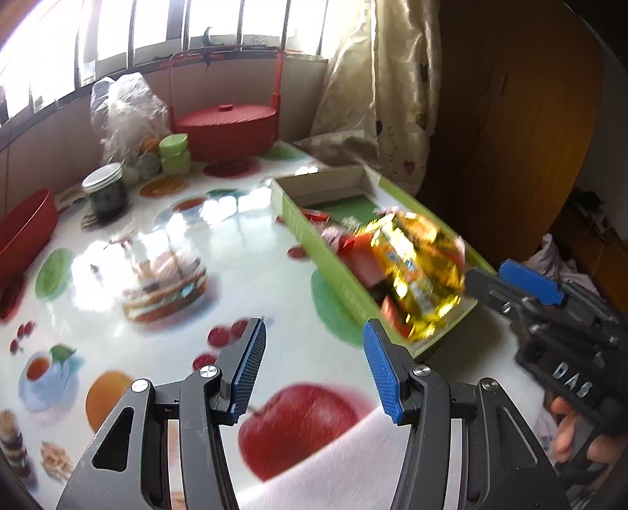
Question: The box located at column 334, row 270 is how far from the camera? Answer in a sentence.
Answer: The box located at column 334, row 270 has a depth from the camera of 0.203 meters.

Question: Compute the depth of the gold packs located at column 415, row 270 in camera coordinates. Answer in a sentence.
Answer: The distance from the camera to the gold packs located at column 415, row 270 is 0.205 meters.

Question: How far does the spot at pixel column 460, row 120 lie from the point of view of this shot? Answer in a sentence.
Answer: The spot at pixel column 460, row 120 lies at roughly 0.603 meters from the camera.

